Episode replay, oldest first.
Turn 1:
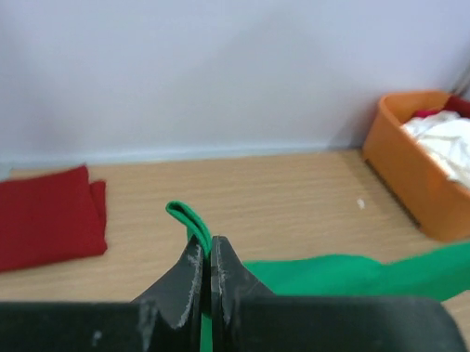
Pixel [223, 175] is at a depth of 888 millimetres.
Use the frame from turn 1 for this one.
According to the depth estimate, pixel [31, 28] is 637 millimetres from the camera.
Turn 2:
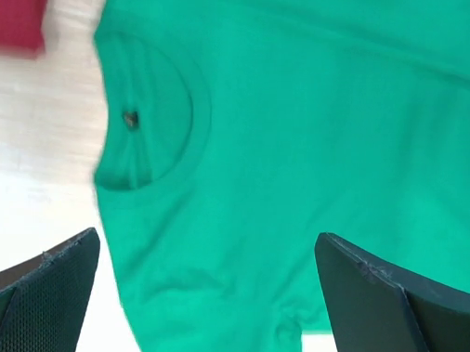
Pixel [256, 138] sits 377 millimetres from the camera.
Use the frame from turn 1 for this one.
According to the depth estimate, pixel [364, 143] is 1005 millimetres from the camera.
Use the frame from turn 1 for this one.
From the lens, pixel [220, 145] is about 951 millimetres away.
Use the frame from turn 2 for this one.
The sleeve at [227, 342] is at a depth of 391 millimetres.
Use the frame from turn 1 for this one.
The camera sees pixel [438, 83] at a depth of 994 millimetres.
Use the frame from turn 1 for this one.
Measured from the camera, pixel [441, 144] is 836 millimetres away.
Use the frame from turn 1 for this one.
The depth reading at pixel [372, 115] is 1019 millimetres.
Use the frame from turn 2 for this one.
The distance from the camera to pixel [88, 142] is 330 millimetres.
